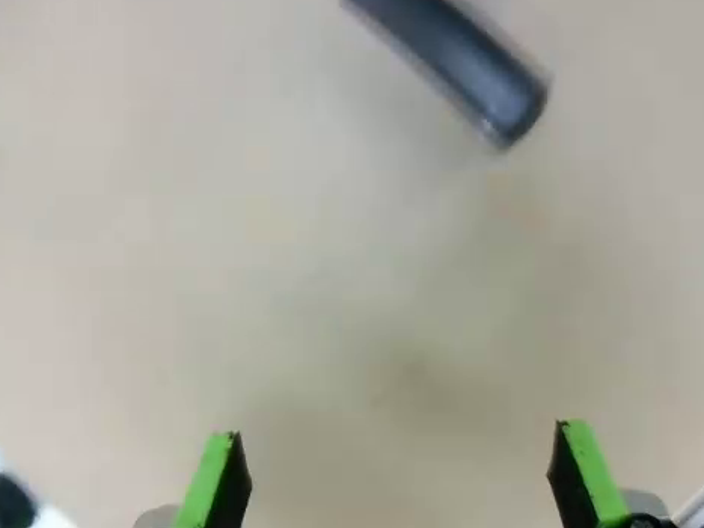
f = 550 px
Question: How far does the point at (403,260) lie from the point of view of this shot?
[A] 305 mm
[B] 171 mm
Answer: [A] 305 mm

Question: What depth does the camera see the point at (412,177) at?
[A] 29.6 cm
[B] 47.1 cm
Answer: [A] 29.6 cm

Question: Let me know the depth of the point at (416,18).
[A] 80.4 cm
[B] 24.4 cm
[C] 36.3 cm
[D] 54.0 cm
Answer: [B] 24.4 cm

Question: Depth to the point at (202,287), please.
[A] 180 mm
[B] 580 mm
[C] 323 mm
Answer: [C] 323 mm

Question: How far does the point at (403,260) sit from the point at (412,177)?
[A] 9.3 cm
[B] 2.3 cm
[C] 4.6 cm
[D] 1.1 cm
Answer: [C] 4.6 cm

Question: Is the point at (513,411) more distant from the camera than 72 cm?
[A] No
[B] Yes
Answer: [A] No

